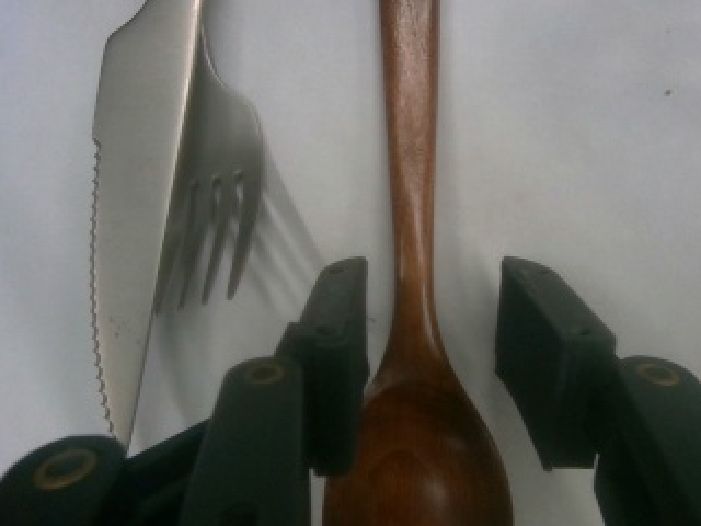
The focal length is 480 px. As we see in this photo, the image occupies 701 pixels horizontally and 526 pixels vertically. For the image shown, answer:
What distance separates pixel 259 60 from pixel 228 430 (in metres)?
0.100

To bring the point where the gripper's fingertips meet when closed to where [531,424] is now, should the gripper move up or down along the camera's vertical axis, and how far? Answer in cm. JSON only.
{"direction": "down", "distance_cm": 1.9}

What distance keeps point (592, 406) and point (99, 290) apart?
0.101m

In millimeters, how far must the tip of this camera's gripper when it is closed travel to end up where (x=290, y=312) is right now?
34

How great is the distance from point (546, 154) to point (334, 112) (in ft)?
0.177

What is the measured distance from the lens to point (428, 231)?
108mm

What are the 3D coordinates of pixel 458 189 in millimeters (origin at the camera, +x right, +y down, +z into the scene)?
(27, -18, 116)

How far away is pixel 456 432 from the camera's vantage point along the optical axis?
0.083 m

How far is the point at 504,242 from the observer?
0.113 m

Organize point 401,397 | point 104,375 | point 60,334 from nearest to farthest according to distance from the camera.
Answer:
point 401,397, point 104,375, point 60,334

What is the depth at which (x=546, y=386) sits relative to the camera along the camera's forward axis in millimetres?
72

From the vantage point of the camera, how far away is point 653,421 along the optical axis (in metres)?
0.054

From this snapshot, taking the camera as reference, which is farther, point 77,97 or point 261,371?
point 77,97

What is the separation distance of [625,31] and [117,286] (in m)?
0.135

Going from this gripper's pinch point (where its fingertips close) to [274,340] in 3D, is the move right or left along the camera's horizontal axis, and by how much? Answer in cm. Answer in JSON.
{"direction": "left", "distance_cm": 3.7}

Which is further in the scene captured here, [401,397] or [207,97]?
[207,97]

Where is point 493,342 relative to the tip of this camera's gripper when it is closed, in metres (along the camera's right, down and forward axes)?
(0.016, 0.011, 0.000)

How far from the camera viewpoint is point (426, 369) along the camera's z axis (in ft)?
0.293

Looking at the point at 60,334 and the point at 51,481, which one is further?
the point at 60,334

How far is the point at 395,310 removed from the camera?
94 mm

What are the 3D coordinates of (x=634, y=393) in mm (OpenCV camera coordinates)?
(37, 17, 59)

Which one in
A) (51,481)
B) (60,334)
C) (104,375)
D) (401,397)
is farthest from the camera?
(60,334)

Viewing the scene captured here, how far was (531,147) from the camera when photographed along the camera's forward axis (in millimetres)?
114

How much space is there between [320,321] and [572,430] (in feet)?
0.138

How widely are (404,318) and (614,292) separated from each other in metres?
0.055

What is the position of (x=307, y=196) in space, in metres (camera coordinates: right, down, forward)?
(-0.010, -0.017, 0.121)

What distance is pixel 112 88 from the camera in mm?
114
